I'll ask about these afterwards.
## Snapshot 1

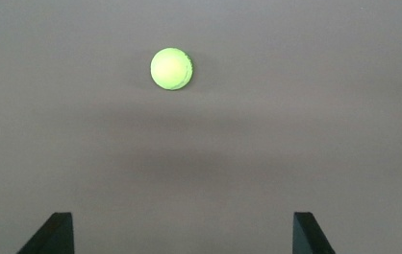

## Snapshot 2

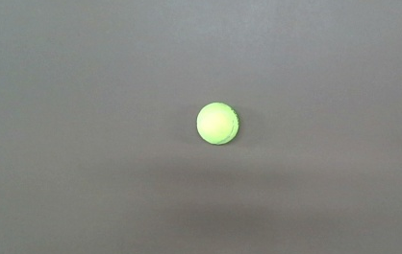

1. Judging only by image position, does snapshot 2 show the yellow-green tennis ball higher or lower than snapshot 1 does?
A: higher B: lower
B
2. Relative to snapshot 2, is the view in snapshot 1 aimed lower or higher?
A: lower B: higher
A
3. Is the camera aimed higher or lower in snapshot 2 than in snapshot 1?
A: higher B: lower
A
